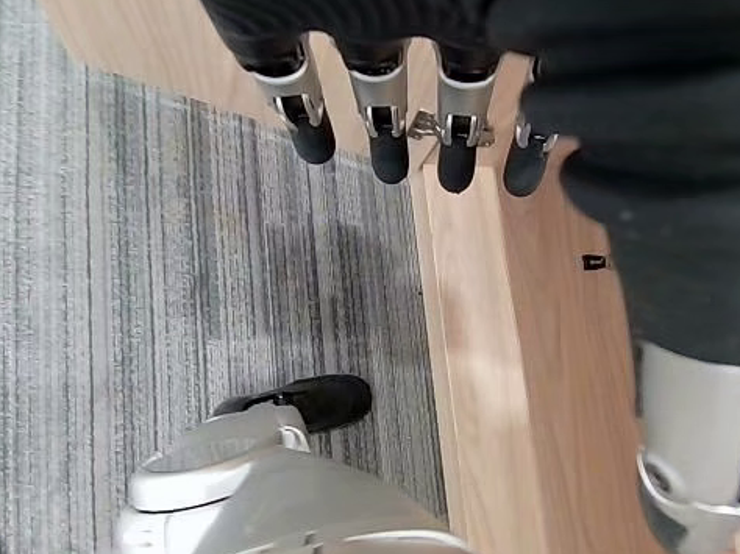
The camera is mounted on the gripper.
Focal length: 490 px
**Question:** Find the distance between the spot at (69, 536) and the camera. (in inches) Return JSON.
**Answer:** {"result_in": 21.5}

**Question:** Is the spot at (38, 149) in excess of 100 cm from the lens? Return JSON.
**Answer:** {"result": false}

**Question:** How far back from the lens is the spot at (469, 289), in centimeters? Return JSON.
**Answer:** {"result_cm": 62.8}

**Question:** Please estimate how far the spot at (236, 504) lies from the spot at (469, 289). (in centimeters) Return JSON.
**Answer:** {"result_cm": 45.4}

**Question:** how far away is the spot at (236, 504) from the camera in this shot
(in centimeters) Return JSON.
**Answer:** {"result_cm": 22.5}

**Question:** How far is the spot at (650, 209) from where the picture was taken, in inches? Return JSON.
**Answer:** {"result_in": 2.3}

